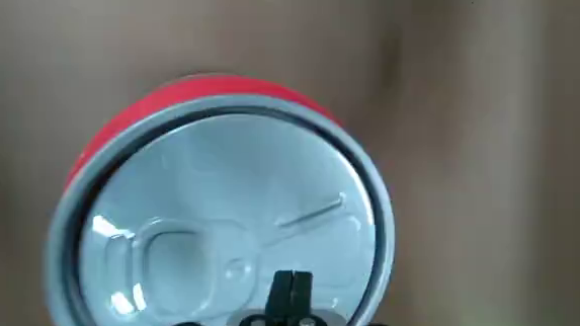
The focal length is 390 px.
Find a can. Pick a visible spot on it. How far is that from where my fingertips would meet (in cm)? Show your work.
Where the fingertips would meet: pixel (294, 293), depth ≈ 15.6 cm
Can: pixel (225, 180), depth ≈ 19.3 cm
Forward = object depth - fingertip depth = 19.3 - 15.6 = 3.7 cm
Right of the fingertips ≈ -3.6 cm
Down from the fingertips ≈ -4.3 cm
Straight-line distance = √(forward² + right² + down²) = √(3.7² + (-3.6)² + (-4.3)²) = 6.7 cm
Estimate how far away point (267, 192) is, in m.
0.20
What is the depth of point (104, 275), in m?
0.19
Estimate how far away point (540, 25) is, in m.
0.46
